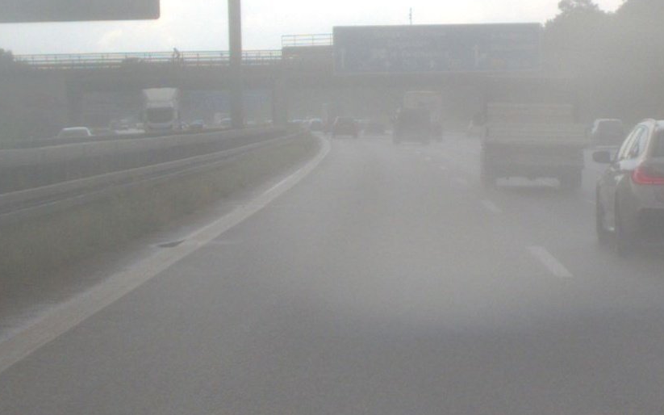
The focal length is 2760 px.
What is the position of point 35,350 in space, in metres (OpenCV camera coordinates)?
(-1.85, 0.89, 17.42)

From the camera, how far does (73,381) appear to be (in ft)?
50.7

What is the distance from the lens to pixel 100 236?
2956cm

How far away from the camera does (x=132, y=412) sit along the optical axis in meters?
13.9

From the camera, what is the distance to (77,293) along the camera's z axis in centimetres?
2319

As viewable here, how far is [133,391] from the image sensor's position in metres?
15.0

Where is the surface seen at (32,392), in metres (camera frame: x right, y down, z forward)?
(-1.63, 1.01, 15.24)

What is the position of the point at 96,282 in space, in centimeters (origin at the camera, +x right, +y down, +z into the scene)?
(-207, 66, 2454)

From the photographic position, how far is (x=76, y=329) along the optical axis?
1909cm

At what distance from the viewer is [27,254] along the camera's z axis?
996 inches

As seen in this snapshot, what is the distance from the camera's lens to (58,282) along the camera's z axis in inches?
957

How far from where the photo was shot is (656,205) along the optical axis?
27495mm
